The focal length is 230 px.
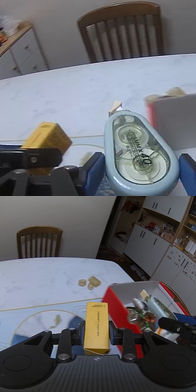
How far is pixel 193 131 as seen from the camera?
0.331 meters

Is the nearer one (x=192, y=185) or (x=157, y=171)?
(x=192, y=185)

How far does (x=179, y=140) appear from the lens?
1.130 ft

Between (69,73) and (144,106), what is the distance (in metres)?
0.302

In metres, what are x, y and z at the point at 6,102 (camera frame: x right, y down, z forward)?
(-0.289, 0.011, 0.680)

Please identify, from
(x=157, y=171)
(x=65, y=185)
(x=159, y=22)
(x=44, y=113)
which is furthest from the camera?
(x=159, y=22)

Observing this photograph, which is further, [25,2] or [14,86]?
[25,2]

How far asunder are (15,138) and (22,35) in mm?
900

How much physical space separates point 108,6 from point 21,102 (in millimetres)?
766

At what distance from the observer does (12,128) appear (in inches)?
21.96

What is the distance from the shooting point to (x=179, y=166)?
0.119 meters

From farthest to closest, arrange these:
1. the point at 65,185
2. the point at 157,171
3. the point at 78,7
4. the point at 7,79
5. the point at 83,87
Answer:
the point at 78,7
the point at 7,79
the point at 83,87
the point at 157,171
the point at 65,185

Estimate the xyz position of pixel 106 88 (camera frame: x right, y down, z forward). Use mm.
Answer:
(22, -23, 575)

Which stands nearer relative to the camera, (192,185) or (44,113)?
(192,185)

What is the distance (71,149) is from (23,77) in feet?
1.454

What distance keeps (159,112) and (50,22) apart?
1199 millimetres

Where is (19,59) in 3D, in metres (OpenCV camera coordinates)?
(-0.444, -0.214, 1.218)

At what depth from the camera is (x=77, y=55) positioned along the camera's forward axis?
145.6 centimetres

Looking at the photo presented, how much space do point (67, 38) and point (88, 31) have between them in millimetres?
181

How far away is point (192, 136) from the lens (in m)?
0.337

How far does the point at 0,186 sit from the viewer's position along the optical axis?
0.269ft

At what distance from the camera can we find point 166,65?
0.587m

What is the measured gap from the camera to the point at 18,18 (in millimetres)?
1350
